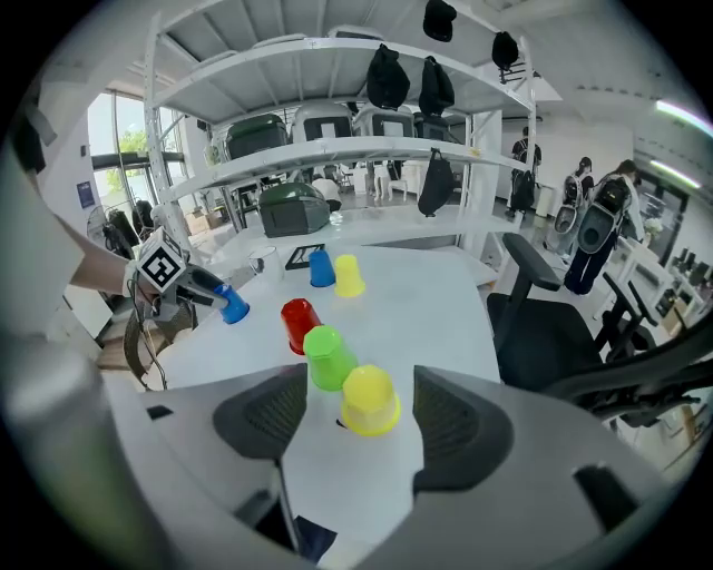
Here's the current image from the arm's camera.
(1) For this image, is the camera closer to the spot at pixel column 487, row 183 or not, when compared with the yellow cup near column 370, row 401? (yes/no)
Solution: No.
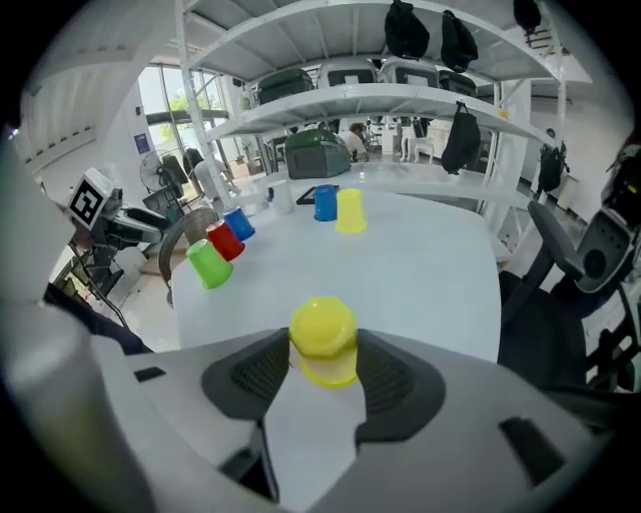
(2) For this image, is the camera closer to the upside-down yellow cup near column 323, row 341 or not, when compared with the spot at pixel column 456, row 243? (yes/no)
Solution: Yes.
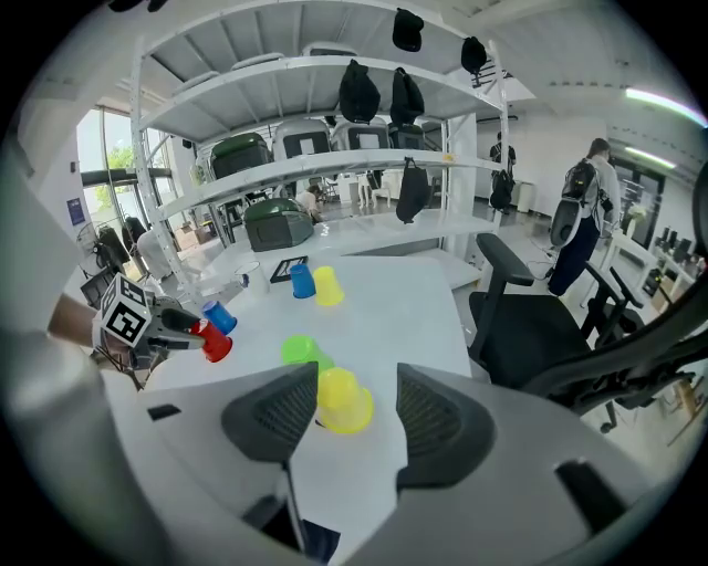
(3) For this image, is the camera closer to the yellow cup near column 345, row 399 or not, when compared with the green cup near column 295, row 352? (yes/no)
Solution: Yes.
